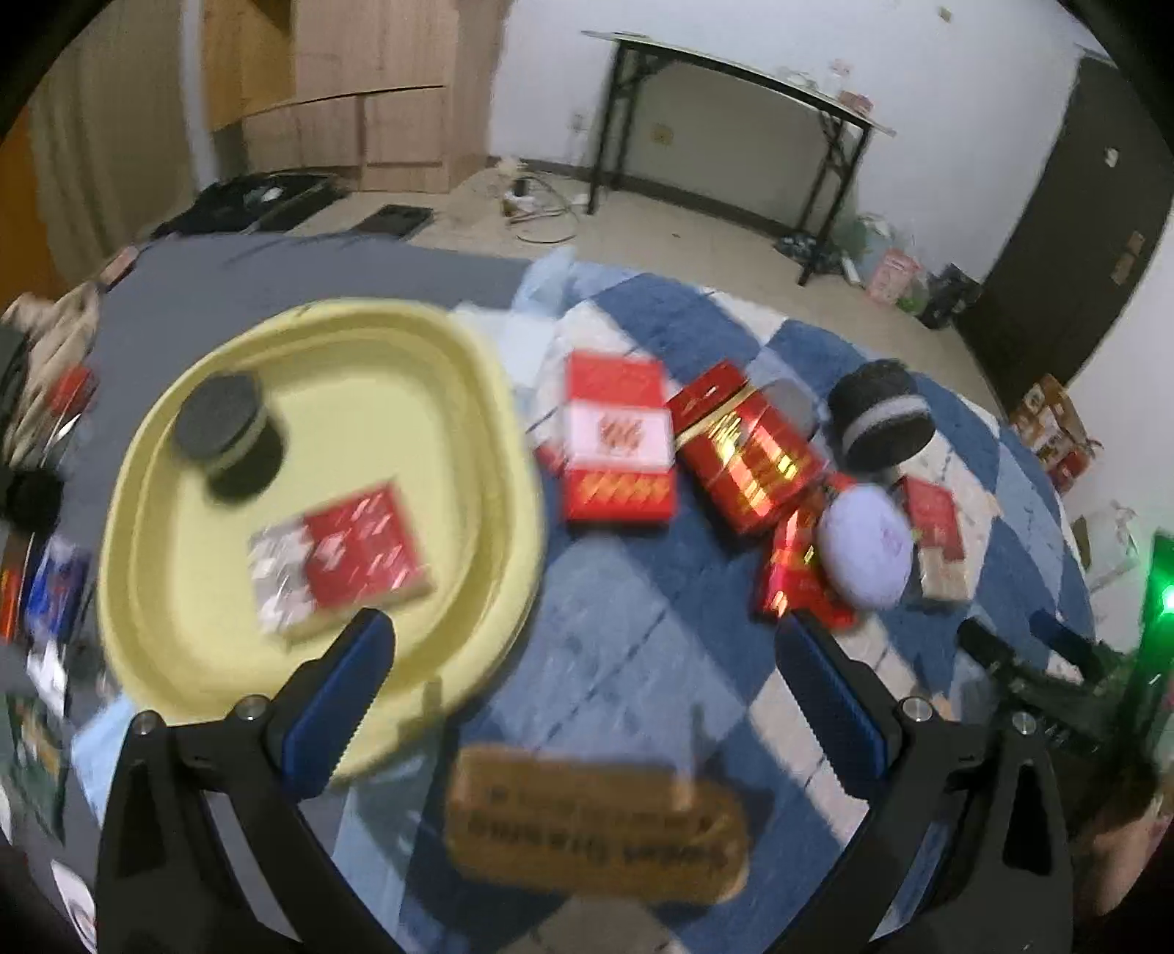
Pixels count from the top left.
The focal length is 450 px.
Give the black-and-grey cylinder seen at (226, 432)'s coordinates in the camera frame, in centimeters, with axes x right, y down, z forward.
(-19.2, -3.1, 18.9)
